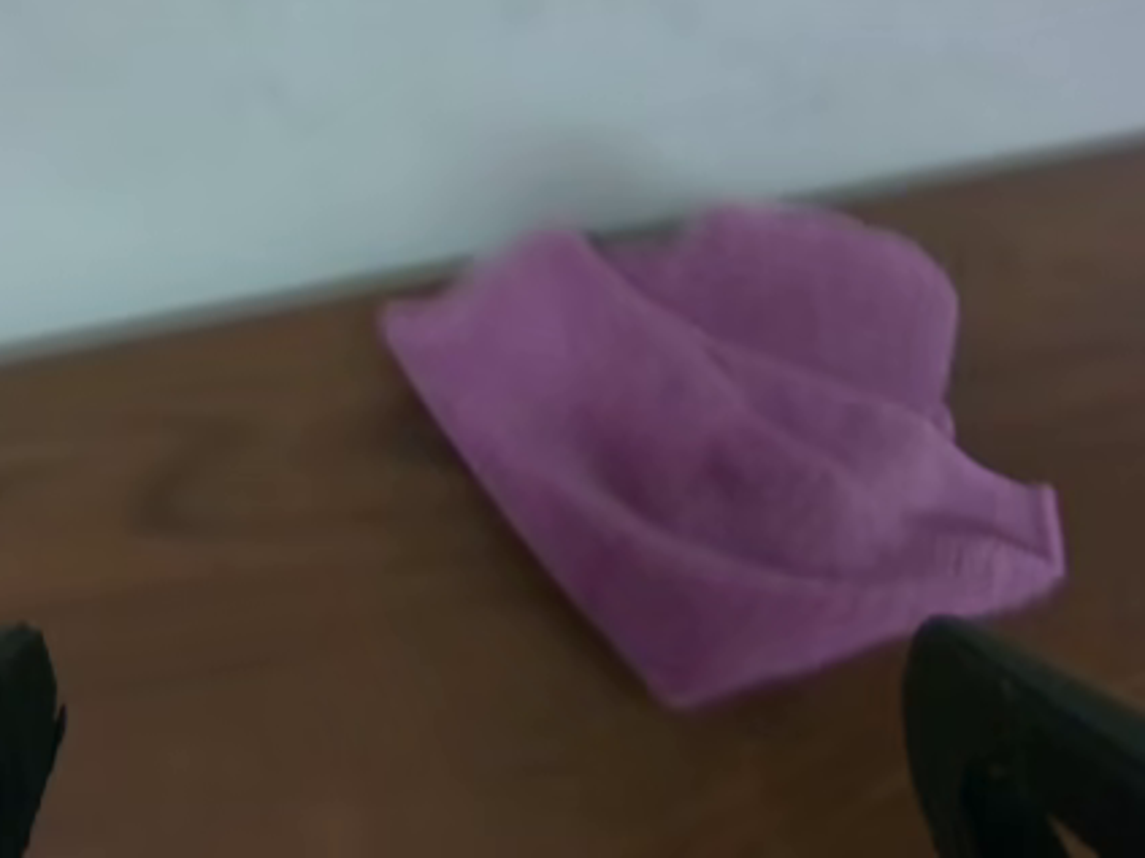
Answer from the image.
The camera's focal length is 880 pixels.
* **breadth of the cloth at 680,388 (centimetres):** 17.6
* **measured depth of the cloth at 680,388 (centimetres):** 31.4
